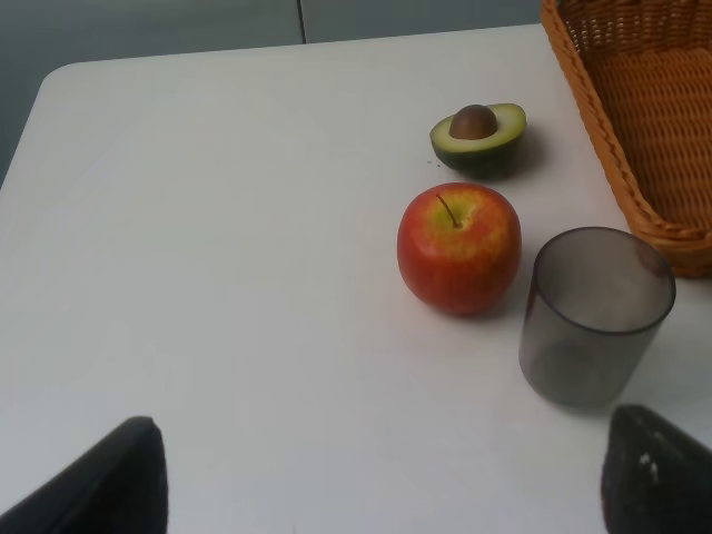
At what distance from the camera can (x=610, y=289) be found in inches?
14.94

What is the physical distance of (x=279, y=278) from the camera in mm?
475

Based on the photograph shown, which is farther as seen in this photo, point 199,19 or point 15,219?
point 199,19

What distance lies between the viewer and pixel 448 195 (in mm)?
422

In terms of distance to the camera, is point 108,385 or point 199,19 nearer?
point 108,385

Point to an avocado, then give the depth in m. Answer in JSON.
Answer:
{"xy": [478, 134], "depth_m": 0.497}

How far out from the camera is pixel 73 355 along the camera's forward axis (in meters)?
0.44

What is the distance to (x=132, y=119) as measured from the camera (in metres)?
0.59

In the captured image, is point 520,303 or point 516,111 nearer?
point 520,303

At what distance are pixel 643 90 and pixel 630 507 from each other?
1.688 feet

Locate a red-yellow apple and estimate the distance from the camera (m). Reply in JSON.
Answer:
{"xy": [458, 248], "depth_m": 0.399}

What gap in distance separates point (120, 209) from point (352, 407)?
248mm

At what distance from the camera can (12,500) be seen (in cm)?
38.5

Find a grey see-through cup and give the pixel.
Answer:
(595, 317)

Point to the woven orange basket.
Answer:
(623, 156)

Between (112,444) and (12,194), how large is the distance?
498 millimetres

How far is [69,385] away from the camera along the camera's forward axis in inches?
16.89

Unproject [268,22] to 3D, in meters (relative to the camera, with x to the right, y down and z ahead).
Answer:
(-0.095, -0.250, 0.685)

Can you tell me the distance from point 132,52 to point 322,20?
0.20 metres

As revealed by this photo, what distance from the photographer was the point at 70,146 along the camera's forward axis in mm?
569

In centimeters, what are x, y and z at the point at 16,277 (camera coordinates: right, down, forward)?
(-24.6, 0.5, 48.4)
